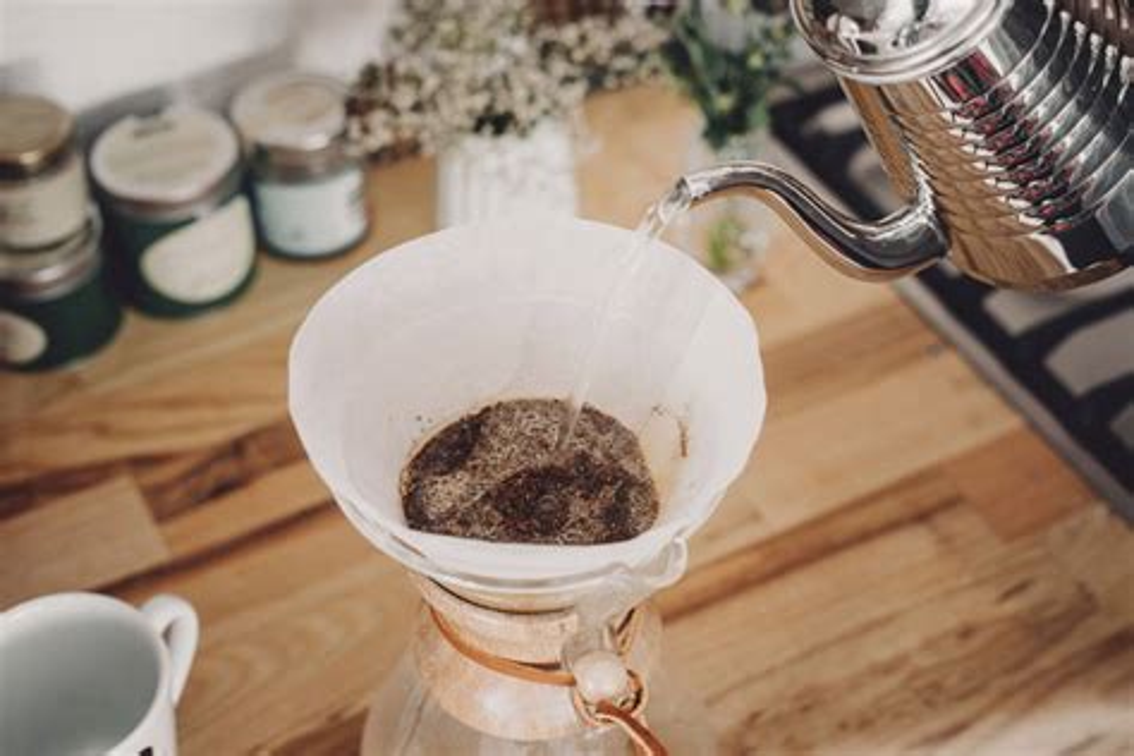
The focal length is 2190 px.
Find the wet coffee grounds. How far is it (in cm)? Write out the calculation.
Location: (529, 477)
Edge pixels: (403, 477), (651, 479)
Span in pixels = √((651 - 403)² + (479 - 477)²) = 248 px
Actual span ≈ 8.9 cm
Distance from the camera = focal length · actual span / span in pixels = 2190 · 8.9 / 248 = 78.6 cm
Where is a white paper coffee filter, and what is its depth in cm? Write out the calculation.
Location: (525, 348)
Edge pixels: (290, 376), (759, 376)
Span in pixels = 759 - 290 = 469 px
Actual span ≈ 16.6 cm
Distance from the camera = focal length · actual span / span in pixels = 2190 · 16.6 / 469 = 77.5 cm
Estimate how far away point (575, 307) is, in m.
0.79
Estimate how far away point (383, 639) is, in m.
0.91
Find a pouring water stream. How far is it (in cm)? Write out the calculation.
Location: (618, 300)
Edge pixels: (553, 455), (678, 183)
Span in pixels = √((678 - 553)² + (455 - 183)²) = 299 px
Actual span ≈ 10.4 cm
Distance from the camera = focal length · actual span / span in pixels = 2190 · 10.4 / 299 = 76.2 cm
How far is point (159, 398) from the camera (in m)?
0.99
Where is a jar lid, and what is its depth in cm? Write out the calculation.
Location: (166, 156)
Edge pixels: (92, 168), (238, 144)
Span in pixels = √((238 - 92)² + (168 - 144)²) = 148 px
Actual span ≈ 6.7 cm
Distance from the camera = focal length · actual span / span in pixels = 2190 · 6.7 / 148 = 99.1 cm
